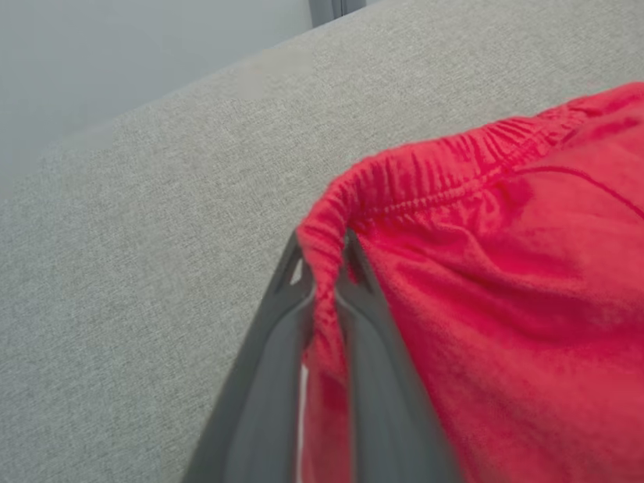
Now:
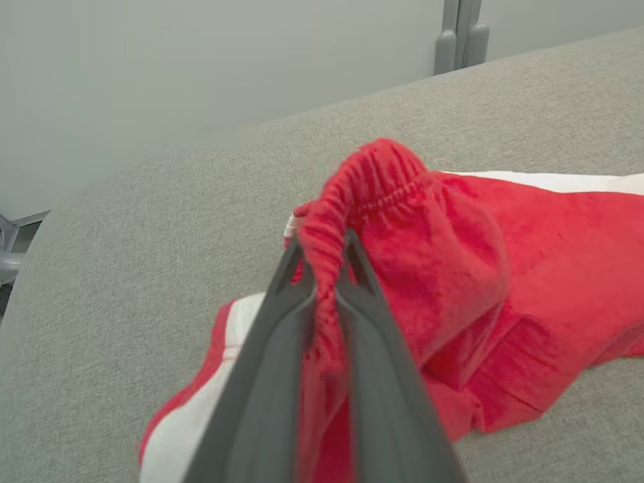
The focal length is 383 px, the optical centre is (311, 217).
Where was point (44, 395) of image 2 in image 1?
out of view
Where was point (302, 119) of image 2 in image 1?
[119, 131]
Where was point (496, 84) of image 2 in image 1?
[357, 49]
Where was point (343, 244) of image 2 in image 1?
on the gripper
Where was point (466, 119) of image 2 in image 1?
[320, 108]
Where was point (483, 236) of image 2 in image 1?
moved
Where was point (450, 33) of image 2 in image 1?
out of view
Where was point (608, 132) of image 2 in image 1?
[485, 107]
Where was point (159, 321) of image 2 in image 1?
out of view
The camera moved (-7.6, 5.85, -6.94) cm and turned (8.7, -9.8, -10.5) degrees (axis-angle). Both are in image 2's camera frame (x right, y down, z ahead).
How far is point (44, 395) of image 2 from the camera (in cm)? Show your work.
In image 1: out of view, so can't triangulate
Depth ~ 24.4 cm
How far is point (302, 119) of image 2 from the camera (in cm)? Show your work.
In image 1: (119, 131)
Lens distortion: small
With the camera's turn undone = (119, 131) rotated by (-8.7, 9.8, 10.5) degrees = (211, 169)
Shift in x = 211 - 302 = -91 px
Pixels from centre = 211 - 311 = -100 px
Depth = (focal length * move right - pixels from centre * move ahead) / shift = (383 * (-7.6) - (-100) * (-6.94)) / (-91) = (-2910.8 - 694) / (-91) = -3604.8 / (-91) = 39.6 cm
